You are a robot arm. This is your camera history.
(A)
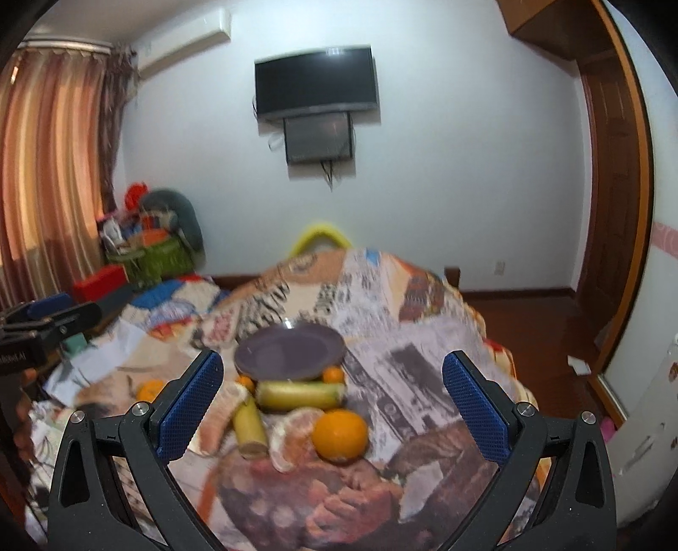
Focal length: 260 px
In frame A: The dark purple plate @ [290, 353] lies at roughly 45 cm from the camera.
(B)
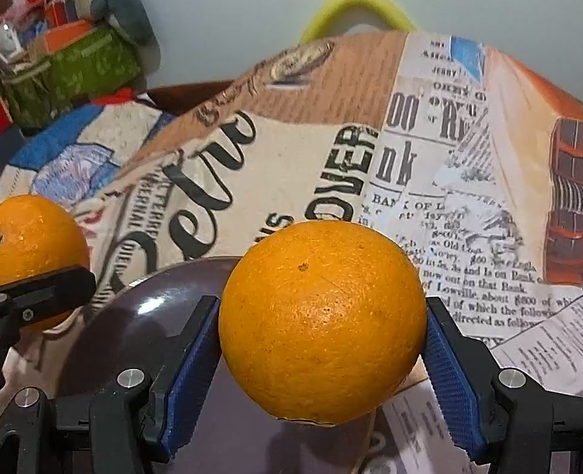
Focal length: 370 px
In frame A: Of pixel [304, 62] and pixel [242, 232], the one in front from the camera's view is pixel [304, 62].
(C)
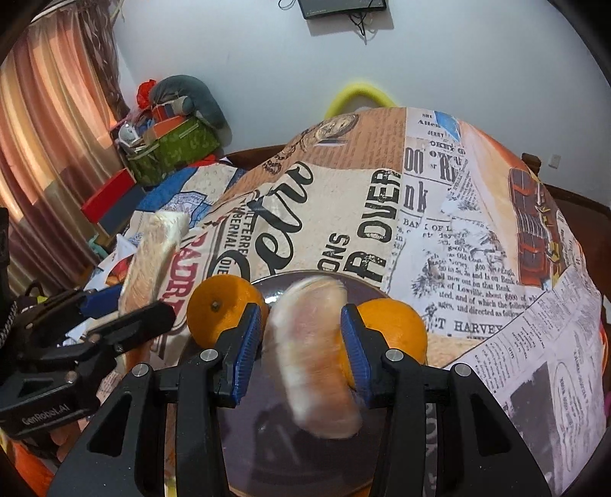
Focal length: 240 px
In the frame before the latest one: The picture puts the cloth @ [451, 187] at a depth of 31 cm.
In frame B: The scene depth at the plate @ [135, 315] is 24 cm.
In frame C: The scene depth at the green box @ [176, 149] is 119 cm.
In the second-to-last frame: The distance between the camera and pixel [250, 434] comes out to 18 cm.
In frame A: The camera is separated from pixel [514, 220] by 146 cm.
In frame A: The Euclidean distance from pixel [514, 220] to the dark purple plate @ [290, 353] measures 176 cm.
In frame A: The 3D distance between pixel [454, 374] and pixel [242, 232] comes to 179 cm.
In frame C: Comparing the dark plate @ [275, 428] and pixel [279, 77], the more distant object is pixel [279, 77].
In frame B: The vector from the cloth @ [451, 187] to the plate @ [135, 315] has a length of 28 cm.
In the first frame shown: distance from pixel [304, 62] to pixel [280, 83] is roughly 20 cm
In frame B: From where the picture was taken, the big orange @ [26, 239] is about 14 cm away.
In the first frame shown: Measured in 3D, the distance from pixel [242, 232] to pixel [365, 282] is 126 cm.
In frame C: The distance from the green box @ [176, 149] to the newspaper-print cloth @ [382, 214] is 137 cm.
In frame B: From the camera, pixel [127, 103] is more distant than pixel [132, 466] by 83 cm.
